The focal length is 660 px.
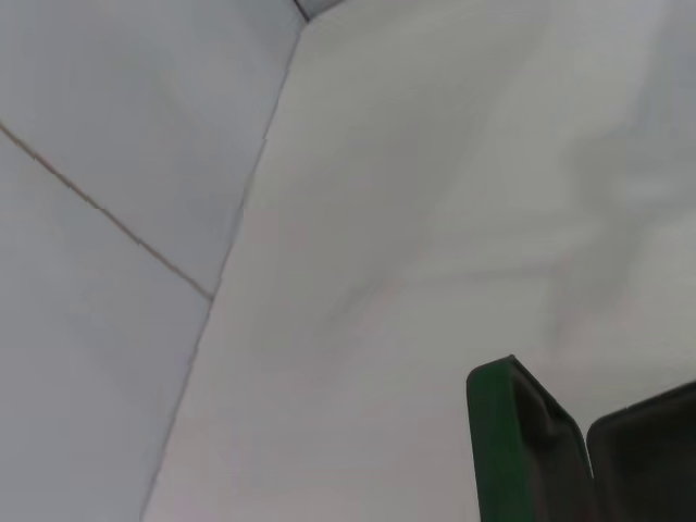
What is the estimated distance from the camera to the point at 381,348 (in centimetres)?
38.2

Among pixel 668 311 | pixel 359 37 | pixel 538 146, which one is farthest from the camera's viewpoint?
pixel 359 37

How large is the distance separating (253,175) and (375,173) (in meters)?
0.148

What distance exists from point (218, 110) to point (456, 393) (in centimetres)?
35.1

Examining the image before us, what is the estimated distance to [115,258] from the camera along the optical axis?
1.462 feet

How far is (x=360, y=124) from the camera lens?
1.777ft

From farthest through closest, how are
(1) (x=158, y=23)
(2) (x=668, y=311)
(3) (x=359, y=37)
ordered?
(3) (x=359, y=37) > (1) (x=158, y=23) > (2) (x=668, y=311)

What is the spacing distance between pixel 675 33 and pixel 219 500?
0.385 m

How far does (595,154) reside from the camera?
0.376m

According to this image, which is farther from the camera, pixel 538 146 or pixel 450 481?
pixel 538 146

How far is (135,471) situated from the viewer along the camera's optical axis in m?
0.420

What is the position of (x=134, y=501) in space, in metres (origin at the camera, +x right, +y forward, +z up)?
(-0.128, 0.414, -0.148)

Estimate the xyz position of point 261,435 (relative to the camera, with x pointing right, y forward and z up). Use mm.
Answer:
(-47, 398, -103)

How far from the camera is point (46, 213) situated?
0.409 meters

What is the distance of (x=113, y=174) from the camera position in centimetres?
46.0

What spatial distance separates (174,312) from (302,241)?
0.106 meters

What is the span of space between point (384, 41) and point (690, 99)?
1.000 ft

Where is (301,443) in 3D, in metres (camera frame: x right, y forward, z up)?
(-0.022, 0.376, -0.102)

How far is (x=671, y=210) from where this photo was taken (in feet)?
1.069

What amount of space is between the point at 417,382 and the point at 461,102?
223 mm

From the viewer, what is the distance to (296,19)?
719 millimetres

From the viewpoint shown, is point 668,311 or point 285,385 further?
point 285,385

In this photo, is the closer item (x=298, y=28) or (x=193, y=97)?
(x=193, y=97)
